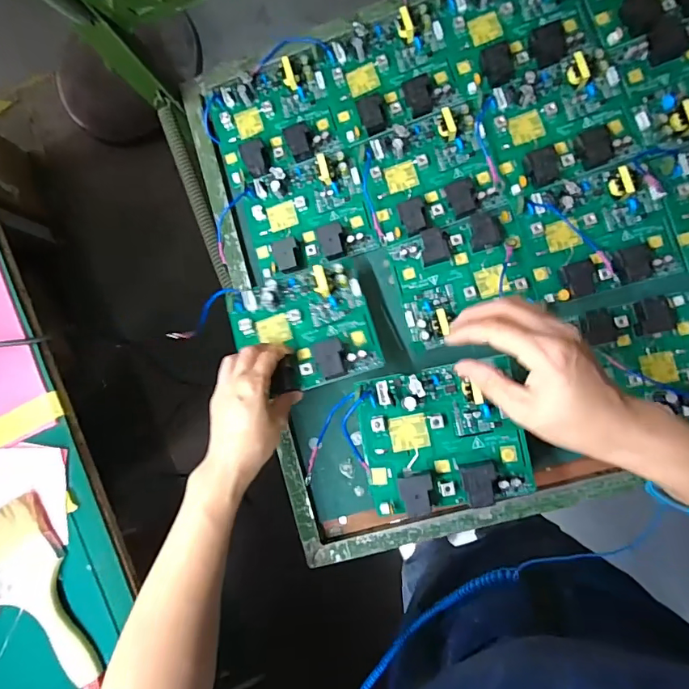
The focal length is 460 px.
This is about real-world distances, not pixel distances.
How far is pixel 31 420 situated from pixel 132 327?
916mm

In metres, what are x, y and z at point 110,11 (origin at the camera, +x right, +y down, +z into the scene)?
(-0.194, -0.276, 0.382)

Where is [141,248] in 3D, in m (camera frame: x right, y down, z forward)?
(-0.598, -0.282, 1.351)

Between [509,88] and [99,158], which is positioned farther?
[99,158]

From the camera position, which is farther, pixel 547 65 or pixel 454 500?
pixel 547 65

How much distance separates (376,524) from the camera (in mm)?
463

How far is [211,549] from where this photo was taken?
1.088ft

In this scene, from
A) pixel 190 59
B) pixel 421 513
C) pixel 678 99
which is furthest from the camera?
pixel 190 59

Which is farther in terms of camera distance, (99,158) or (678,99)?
(99,158)

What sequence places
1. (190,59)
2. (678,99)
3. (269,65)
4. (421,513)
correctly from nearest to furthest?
(421,513)
(678,99)
(269,65)
(190,59)

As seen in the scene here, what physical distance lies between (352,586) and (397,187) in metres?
0.967

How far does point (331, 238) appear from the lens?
0.470 m

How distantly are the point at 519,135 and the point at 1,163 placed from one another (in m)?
1.275

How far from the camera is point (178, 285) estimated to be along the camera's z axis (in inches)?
54.01

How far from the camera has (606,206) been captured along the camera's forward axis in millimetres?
443

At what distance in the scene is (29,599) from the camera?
1.423ft

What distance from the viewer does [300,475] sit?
470 mm

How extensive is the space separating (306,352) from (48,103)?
1.380m

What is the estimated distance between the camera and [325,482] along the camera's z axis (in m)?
0.476

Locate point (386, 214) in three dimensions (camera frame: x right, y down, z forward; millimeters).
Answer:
(44, -136, 482)

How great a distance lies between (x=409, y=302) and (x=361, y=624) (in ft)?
3.006

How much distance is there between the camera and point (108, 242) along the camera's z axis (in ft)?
4.350

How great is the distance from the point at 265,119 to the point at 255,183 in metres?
0.076
